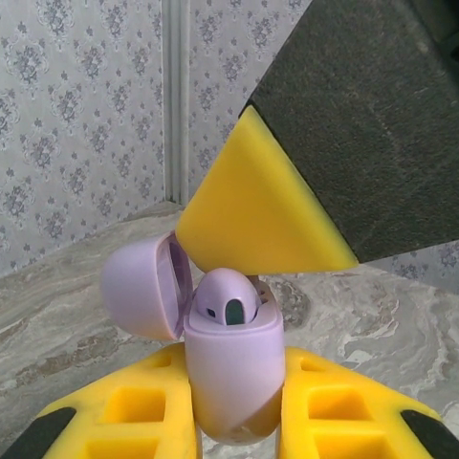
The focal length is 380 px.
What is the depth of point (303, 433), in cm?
5.7
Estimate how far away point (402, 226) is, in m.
0.066
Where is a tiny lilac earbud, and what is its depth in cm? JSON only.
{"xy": [228, 298], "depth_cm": 7.1}
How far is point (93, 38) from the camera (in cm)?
62.0
